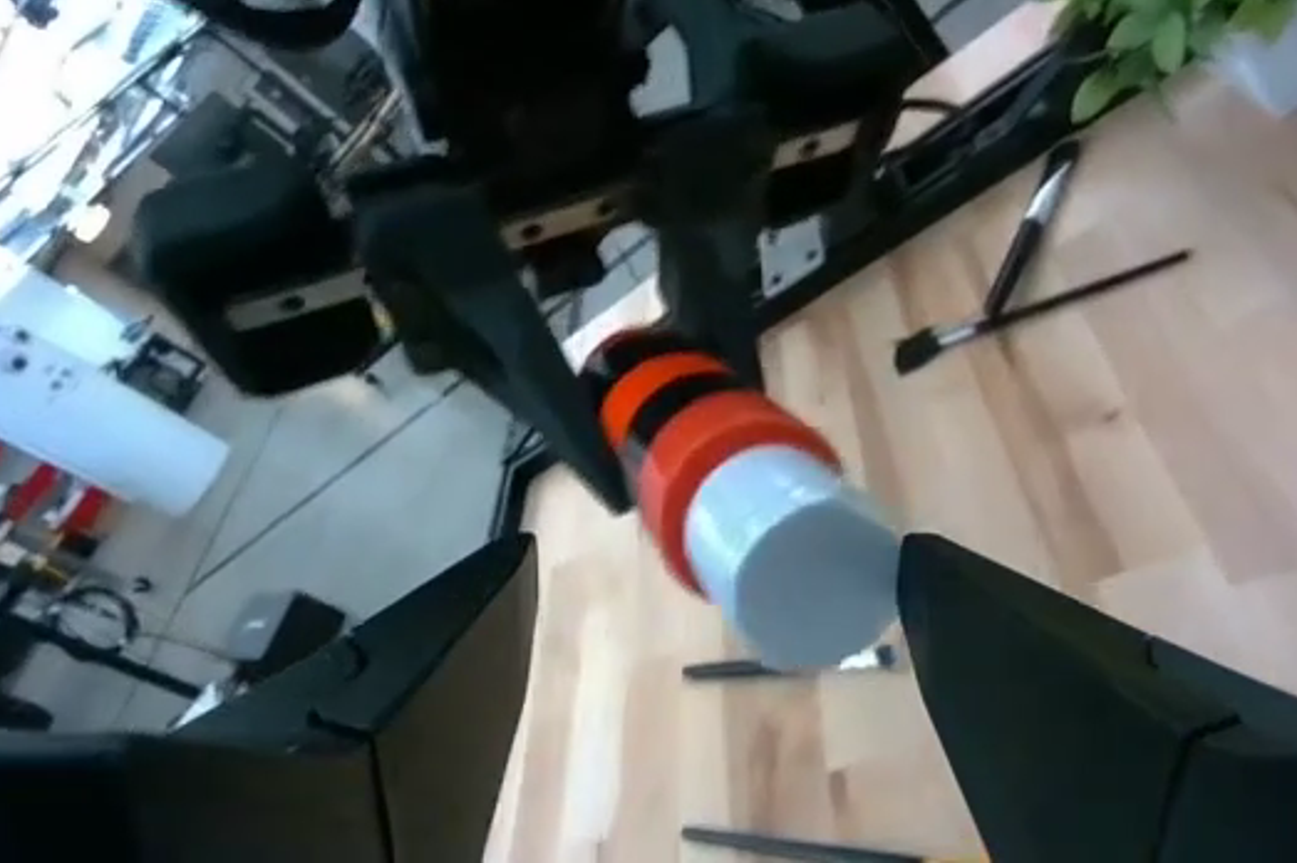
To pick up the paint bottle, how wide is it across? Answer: 3.0 centimetres
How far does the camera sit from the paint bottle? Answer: 10.2 centimetres
